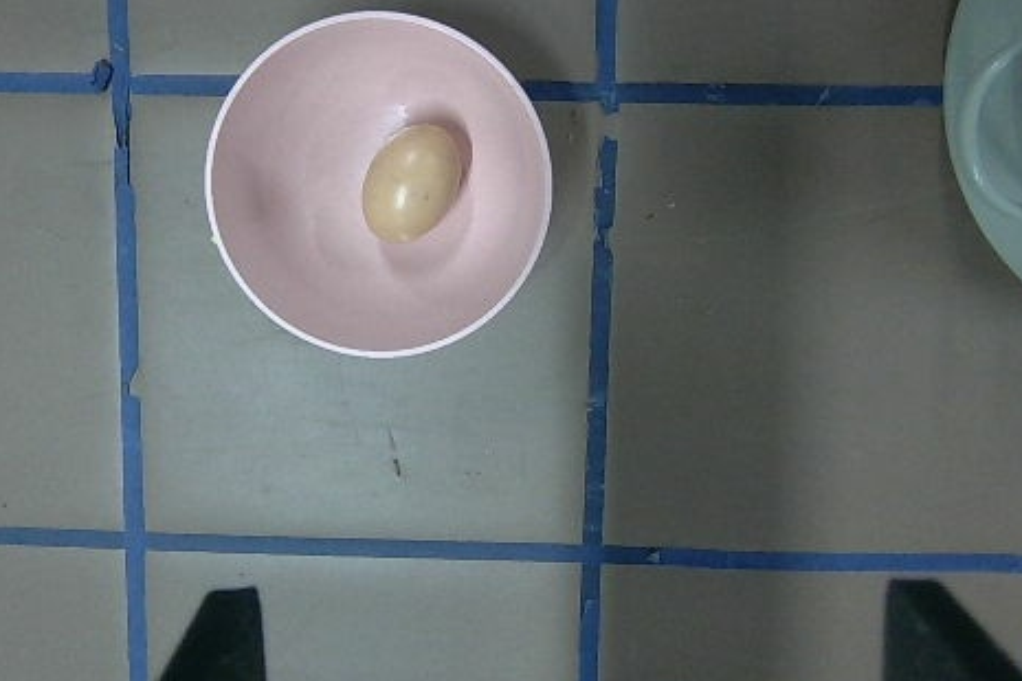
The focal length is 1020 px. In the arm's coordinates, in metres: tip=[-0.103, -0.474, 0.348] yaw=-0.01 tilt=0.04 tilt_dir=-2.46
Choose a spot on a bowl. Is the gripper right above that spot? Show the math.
Bowl: at (286, 247)
Going straight down, the gripper lands at: (536, 268)
Error right in the picture ≈ -0.118 m
Error up in the picture ≈ 0.015 m
Picture right, in the arm's axes = (cos(yaw), sin(yaw)) = (cos(-0.01), sin(-0.01)) = (1.000, -0.010)
Picture up, in the arm's axes = (-sin(yaw), cos(yaw)) = (0.010, 1.000)
Move = error right × picture right + error up × picture up = -0.118 × (1.000, -0.010) + 0.015 × (0.010, 1.000) = (-0.118, 0.016) m
Goal = tip + move = (-0.103, -0.474) + (-0.118, 0.016) = (-0.221, -0.458) m
Length of the move = √((-0.118)² + 0.016²) = 0.119 m
Lined up (within 0.02 m)? 0.119 ≥ 0.02, so no
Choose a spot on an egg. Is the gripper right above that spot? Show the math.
Egg: at (409, 183)
Going straight down, the gripper lands at: (536, 268)
Error right in the picture ≈ -0.058 m
Error up in the picture ≈ 0.045 m
Picture right, in the arm's axes = (cos(yaw), sin(yaw)) = (cos(-0.01), sin(-0.01)) = (1.000, -0.010)
Picture up, in the arm's axes = (-sin(yaw), cos(yaw)) = (0.010, 1.000)
Move = error right × picture right + error up × picture up = -0.058 × (1.000, -0.010) + 0.045 × (0.010, 1.000) = (-0.058, 0.046) m
Goal = tip + move = (-0.103, -0.474) + (-0.058, 0.046) = (-0.161, -0.428) m
Length of the move = √((-0.058)² + 0.046²) = 0.074 m
Lined up (within 0.02 m)? 0.074 ≥ 0.02, so no
